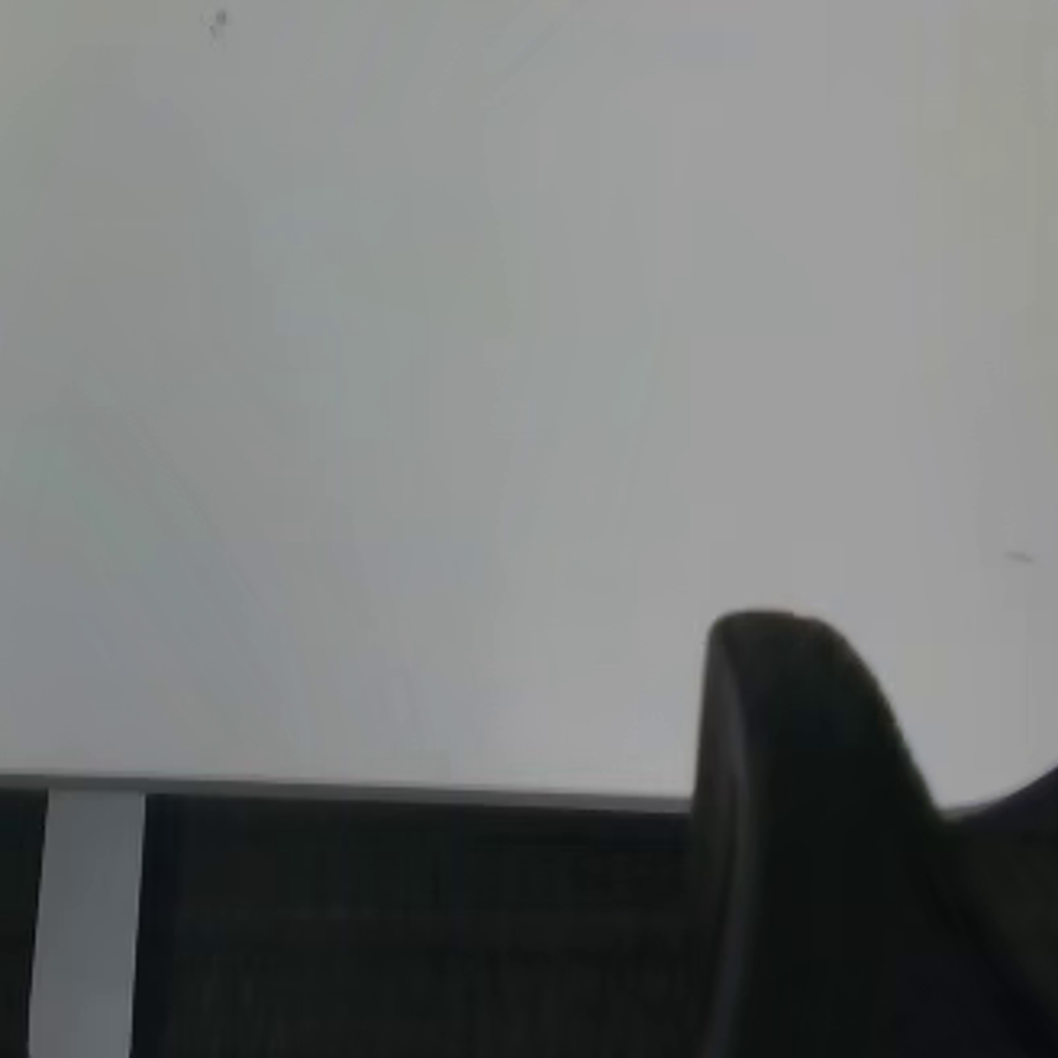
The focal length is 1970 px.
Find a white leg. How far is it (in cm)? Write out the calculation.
Location: (79, 1011)
Endpoints: (38, 922), (137, 928)
Span in the image = √((137 - 38)² + (928 - 922)²) = 99 px
True span ≈ 6.1 cm
Distance = focal length × true span / span in the image = 1970 × 6.1 / 99 = 121.4 cm
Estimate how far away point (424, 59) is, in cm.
55.7
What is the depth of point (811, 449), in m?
0.503
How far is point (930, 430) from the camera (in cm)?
50.5
